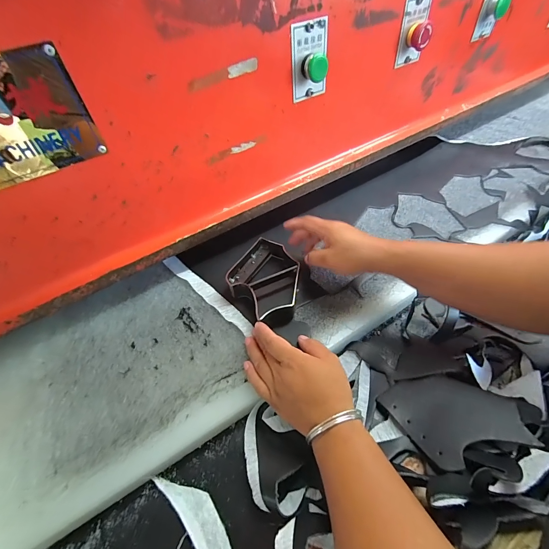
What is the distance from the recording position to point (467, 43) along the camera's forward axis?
573 mm

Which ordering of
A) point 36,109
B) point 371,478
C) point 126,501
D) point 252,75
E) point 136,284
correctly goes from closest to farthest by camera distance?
point 371,478, point 36,109, point 126,501, point 252,75, point 136,284

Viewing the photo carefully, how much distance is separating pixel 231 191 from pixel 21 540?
0.467m

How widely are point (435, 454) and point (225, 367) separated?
248 millimetres

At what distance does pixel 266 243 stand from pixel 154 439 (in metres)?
0.306

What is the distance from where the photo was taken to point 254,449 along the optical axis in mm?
331

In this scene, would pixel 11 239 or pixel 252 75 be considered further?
pixel 252 75

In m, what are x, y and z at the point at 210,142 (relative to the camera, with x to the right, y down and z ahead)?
(-0.088, -0.183, 0.406)

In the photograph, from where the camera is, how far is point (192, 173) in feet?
1.371

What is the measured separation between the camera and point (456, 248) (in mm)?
338

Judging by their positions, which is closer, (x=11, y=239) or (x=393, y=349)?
(x=11, y=239)

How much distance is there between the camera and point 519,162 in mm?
621

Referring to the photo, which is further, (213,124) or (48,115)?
(213,124)

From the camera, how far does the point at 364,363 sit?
0.397 metres

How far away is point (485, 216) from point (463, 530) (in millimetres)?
481

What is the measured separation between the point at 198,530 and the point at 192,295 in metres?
0.280

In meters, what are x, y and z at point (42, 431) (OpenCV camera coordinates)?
(-0.268, 0.182, 0.339)

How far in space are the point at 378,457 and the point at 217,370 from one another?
0.204 meters

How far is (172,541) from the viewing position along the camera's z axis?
29.2cm

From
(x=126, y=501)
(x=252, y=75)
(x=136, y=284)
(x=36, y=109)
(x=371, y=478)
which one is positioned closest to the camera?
(x=371, y=478)

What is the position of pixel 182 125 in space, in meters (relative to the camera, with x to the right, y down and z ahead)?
(-0.117, -0.189, 0.372)

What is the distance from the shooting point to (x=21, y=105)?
0.277 metres

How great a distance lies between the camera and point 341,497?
9.54 inches
